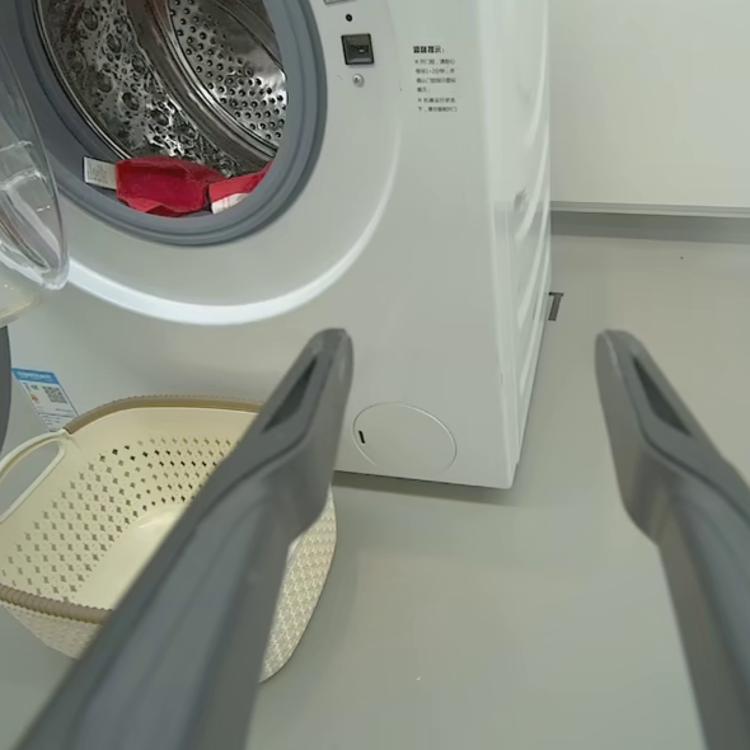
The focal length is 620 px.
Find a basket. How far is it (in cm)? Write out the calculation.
Pixel: (50, 557)
Edges: (4, 607), (157, 398)
Apparent size = sqrt((157 - 4)**2 + (607 - 398)**2) = 259 px
Physical size ~ 23.9 cm
Distance = focal length * physical size / apparent size = 620 * 23.9 / 259 = 57.2 cm
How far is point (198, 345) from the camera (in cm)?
63.6
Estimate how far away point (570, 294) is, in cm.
102.7
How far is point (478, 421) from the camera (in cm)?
61.6
